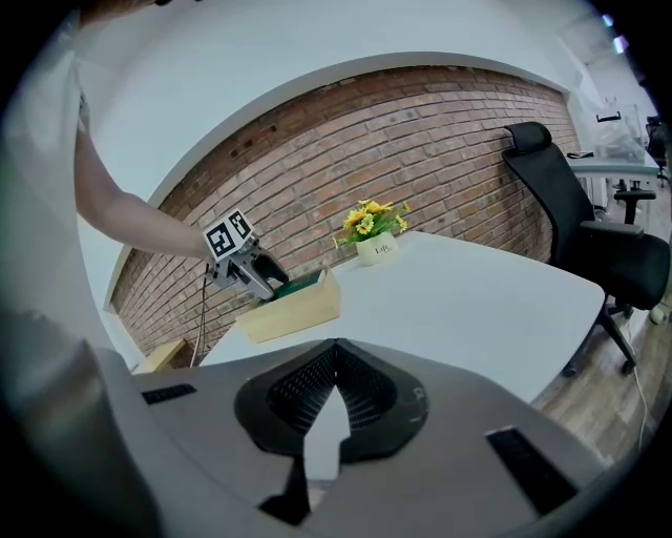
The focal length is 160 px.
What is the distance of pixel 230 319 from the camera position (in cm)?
73.5

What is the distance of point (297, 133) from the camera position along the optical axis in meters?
0.500

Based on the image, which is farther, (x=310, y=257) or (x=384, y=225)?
(x=310, y=257)

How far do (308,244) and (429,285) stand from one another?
47.6 cm

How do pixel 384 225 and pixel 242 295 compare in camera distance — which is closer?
pixel 384 225

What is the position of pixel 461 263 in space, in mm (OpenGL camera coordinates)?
(238, 7, -258)

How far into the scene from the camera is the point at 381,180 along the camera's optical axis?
55.0 cm

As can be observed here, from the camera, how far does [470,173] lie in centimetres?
52.4

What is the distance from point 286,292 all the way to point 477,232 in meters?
0.845

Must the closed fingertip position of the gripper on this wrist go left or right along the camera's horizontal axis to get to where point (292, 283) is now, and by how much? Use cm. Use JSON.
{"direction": "left", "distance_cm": 9.1}

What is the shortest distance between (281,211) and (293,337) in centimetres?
47.7

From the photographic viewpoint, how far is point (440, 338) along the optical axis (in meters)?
0.158

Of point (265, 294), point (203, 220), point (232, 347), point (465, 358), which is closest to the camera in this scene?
point (465, 358)

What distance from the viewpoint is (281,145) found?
513 millimetres

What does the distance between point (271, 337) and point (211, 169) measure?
74.2 centimetres

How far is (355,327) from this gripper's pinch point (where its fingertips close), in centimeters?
16.0

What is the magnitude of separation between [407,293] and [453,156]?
0.684m

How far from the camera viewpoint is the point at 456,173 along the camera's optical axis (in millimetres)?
529

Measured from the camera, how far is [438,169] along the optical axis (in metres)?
0.530

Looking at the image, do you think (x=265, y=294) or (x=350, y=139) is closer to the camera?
(x=265, y=294)

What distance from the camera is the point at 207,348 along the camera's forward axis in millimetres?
795

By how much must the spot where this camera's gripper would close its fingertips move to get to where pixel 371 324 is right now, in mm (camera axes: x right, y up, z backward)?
(62, -38, -136)

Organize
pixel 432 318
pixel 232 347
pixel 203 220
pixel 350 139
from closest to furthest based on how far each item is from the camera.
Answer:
1. pixel 432 318
2. pixel 232 347
3. pixel 350 139
4. pixel 203 220

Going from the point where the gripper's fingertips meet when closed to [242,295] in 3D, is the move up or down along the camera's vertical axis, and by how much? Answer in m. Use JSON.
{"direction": "down", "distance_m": 0.085}

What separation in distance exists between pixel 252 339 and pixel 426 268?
42.4 cm

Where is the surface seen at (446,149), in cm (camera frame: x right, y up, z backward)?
(46.5, 49.6, -50.1)

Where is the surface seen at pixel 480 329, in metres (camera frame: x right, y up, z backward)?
(0.162, -0.070, -0.136)
